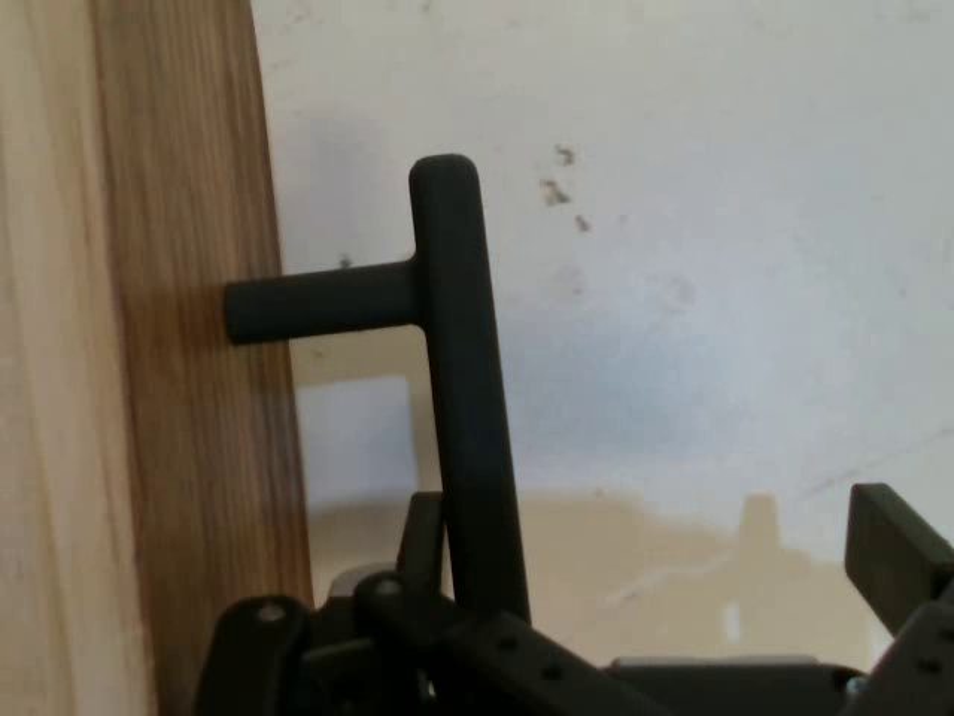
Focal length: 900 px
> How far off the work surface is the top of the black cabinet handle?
Its top is 80 millimeters up.
